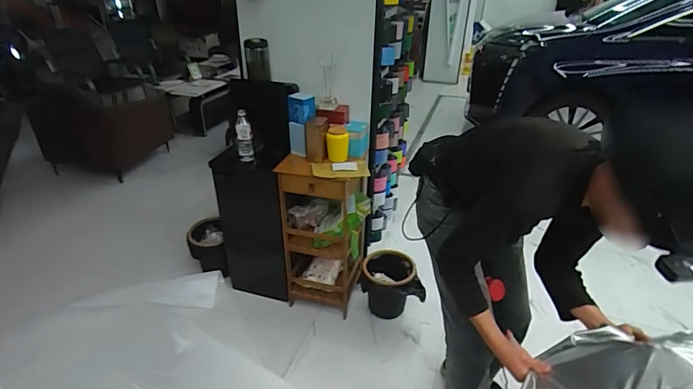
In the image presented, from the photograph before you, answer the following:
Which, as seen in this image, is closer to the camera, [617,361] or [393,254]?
[617,361]

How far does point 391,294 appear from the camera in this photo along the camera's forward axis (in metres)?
1.907

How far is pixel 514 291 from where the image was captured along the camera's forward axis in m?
1.315

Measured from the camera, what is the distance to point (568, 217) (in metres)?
1.101

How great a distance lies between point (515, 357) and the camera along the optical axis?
1002 millimetres

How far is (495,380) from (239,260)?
4.381 ft

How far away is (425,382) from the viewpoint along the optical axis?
66.96 inches

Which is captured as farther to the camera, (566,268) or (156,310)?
(156,310)

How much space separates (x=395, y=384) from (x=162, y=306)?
1.145m

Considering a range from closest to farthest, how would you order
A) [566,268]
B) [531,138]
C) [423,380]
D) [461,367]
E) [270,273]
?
1. [531,138]
2. [566,268]
3. [461,367]
4. [423,380]
5. [270,273]

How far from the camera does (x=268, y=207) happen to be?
196.4 cm

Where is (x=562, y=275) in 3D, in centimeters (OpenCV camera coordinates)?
(63.1, 23.8, 118.7)

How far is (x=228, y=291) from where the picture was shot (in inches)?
81.59

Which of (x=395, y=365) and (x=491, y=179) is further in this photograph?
(x=395, y=365)

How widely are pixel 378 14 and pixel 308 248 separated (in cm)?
109.4

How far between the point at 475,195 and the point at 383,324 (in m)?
1.084

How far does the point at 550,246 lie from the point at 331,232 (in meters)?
0.920

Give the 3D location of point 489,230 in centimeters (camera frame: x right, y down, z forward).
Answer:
(34.6, 8.6, 97.9)

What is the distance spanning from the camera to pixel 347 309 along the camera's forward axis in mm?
2021

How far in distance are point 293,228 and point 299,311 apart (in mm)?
439

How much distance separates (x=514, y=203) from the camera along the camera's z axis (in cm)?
95.6

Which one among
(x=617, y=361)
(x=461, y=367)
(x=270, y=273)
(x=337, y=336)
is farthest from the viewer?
(x=270, y=273)

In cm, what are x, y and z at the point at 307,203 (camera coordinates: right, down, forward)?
(-18.7, 4.3, 193.3)
